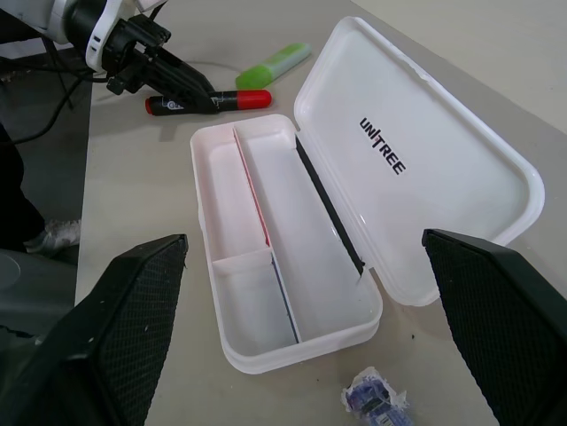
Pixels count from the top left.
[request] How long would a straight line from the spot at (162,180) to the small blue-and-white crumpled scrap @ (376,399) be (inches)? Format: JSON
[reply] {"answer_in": 8.5}
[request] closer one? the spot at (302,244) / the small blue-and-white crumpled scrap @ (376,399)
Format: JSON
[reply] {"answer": "small blue-and-white crumpled scrap @ (376,399)"}
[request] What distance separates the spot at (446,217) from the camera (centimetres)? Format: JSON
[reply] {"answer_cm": 16.6}
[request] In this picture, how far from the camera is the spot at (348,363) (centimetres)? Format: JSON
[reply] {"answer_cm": 18.2}
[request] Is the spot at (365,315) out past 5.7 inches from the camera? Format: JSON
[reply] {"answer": true}
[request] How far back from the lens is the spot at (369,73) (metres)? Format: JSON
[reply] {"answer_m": 0.222}
